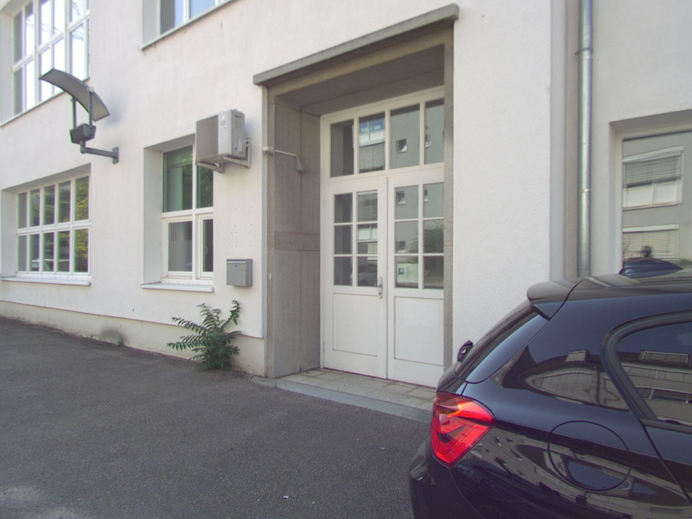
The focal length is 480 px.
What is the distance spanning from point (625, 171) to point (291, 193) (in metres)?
3.41

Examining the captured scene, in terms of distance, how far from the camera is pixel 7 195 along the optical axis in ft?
36.6

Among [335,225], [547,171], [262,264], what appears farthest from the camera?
[335,225]

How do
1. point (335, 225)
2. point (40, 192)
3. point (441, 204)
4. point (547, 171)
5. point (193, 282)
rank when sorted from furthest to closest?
point (40, 192) > point (441, 204) > point (193, 282) > point (335, 225) > point (547, 171)

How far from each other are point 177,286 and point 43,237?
590cm

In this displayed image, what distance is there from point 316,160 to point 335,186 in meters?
0.43

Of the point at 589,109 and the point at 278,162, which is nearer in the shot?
the point at 589,109

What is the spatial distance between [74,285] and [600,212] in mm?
8578

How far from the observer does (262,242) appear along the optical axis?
5.62 m

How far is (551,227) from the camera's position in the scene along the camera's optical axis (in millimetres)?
3797

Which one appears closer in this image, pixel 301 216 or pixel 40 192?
pixel 301 216

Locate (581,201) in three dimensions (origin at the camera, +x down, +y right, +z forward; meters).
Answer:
(-0.47, 1.97, 4.19)

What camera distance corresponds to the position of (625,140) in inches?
172

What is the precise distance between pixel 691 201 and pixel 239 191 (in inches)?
254

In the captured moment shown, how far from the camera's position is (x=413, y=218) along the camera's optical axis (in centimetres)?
542

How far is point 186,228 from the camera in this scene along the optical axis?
785 centimetres

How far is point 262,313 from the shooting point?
561 centimetres

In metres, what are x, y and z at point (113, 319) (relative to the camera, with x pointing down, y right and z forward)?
(1.00, -3.96, 7.78)

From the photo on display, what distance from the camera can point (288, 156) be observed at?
5.74 meters

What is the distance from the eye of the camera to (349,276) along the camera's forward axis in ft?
22.9

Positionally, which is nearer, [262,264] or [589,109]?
[589,109]

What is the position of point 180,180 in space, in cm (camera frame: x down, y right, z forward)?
(-128, -278, 774)

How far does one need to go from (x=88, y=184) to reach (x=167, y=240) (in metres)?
3.42
